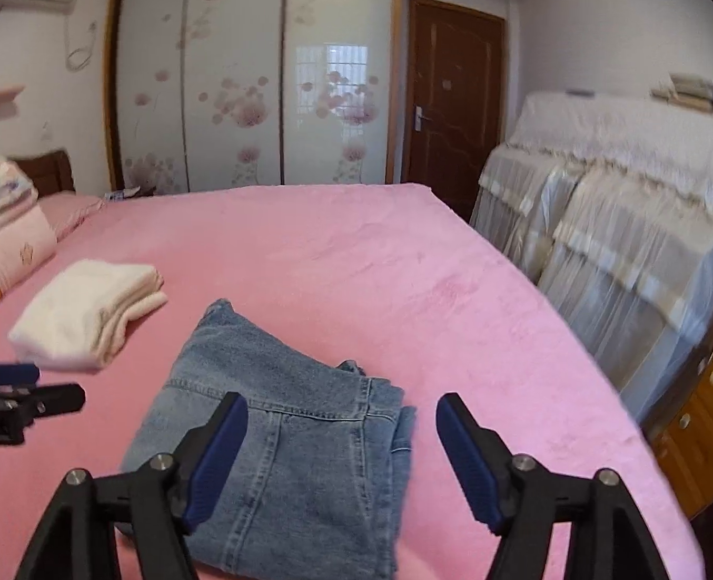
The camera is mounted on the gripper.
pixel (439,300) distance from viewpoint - 0.6 meters
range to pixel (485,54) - 2.2 meters
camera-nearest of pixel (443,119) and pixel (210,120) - pixel (210,120)
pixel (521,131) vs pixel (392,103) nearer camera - pixel (521,131)
